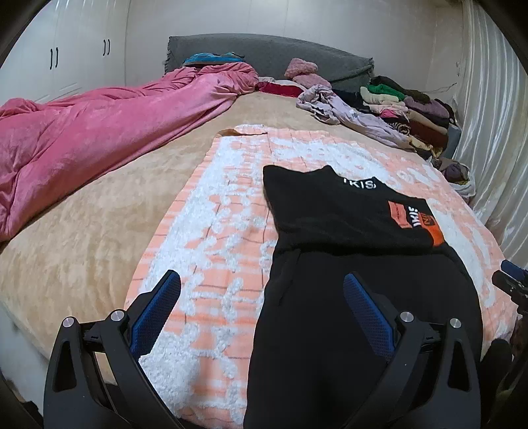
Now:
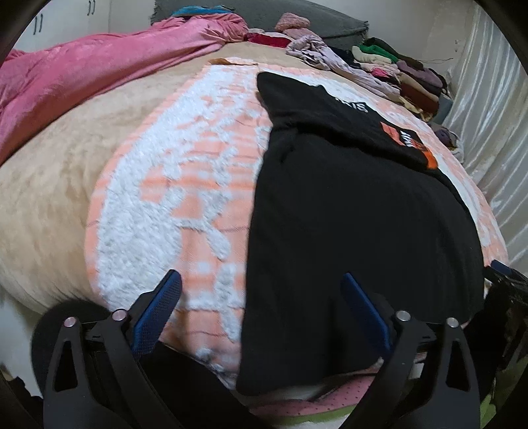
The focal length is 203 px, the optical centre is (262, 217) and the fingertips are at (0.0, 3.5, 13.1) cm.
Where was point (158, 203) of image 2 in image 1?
[179, 336]
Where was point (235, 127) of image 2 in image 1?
[241, 248]
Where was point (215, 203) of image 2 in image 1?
[224, 337]
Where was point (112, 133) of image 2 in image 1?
[128, 240]
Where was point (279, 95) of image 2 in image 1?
[284, 199]
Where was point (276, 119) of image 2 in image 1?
[280, 234]
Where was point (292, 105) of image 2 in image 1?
[297, 212]
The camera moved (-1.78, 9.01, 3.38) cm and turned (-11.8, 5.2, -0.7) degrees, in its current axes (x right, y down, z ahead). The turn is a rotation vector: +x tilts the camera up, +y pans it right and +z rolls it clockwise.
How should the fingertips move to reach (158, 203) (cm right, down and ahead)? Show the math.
In image 1: (179, 336)
Lens distortion: too large to triangulate
Depth by eye ≈ 14.0 cm
Right of the camera ≈ -7.9 cm
Down from the camera ≈ -1.0 cm
Offset = (right, down, depth) − fingertips = (-7.9, -1.0, 14.0) − (0.0, 3.5, 13.1) = (-7.9, -4.5, 0.9) cm
Between the fingers? no
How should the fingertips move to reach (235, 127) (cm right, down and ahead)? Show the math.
In image 1: (241, 248)
Lens distortion: too large to triangulate
Depth by eye ≈ 22.0 cm
Right of the camera ≈ -3.2 cm
Down from the camera ≈ -10.4 cm
Offset = (right, down, depth) − fingertips = (-3.2, -10.4, 22.0) − (0.0, 3.5, 13.1) = (-3.2, -13.9, 8.9) cm
Between the fingers? no
